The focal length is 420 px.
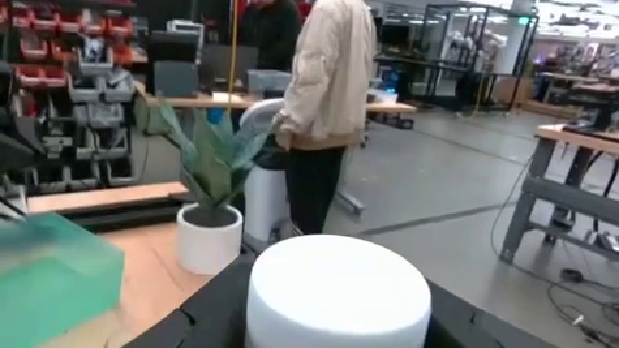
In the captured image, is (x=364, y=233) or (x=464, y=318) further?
(x=364, y=233)

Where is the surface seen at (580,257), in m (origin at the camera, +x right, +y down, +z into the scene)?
(1.664, 0.521, 2.735)

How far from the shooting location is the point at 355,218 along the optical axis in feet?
9.706

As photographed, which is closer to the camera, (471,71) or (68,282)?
(68,282)

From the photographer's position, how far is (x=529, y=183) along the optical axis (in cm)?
245.0

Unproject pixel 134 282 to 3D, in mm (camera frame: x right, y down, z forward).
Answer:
(-239, 148, 550)

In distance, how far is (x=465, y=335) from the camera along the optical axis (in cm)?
6.5

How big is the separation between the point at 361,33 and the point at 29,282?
1246 mm

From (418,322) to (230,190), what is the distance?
51.2 cm

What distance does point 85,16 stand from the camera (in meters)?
1.912

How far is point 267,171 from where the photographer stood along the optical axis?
2.252m

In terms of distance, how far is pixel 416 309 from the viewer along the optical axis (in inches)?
2.88

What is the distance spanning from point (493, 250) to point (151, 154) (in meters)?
2.548

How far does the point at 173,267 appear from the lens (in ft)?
1.963

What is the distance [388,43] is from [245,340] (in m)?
6.222

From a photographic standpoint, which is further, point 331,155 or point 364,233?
point 364,233

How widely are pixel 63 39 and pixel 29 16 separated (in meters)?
0.157

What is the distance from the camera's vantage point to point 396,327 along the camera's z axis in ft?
0.219

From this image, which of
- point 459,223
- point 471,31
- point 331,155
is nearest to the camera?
point 331,155

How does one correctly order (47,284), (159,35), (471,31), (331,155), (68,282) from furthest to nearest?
1. (471,31)
2. (159,35)
3. (331,155)
4. (47,284)
5. (68,282)

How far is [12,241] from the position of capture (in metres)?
0.540

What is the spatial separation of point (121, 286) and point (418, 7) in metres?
6.058

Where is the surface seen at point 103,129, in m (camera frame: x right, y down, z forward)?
(-1.064, -0.229, 2.107)
